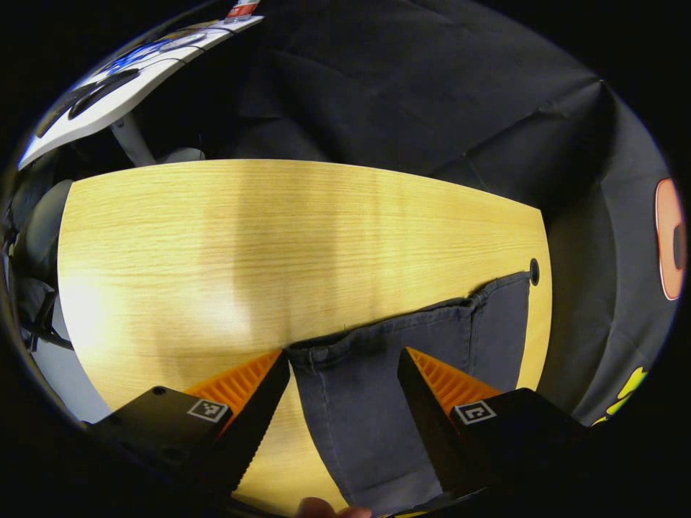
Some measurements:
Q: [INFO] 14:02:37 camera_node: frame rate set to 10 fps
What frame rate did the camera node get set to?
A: 10 fps
Q: how far away is pixel column 324, row 273 from the camera in this shot
Use inches.
A: roughly 6.4 inches
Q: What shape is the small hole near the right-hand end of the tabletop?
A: The hole looks round, like an oval from this angle.
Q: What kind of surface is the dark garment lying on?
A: A light wooden tabletop
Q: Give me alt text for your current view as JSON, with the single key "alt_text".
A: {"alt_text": "Fisheye view of a two-fingered gripper with orange ribbed pads above dark trousers on a light wood table"}
Q: Is pixel column 175, row 244 set back farther from the camera than the jeans at pixel column 389, row 374?
A: no
Q: In this image, which is closer: pixel column 196, row 265 or pixel column 538, row 294?
A: pixel column 196, row 265
Q: Depth reading at pixel column 184, row 386, in inches?
A: roughly 4.3 inches
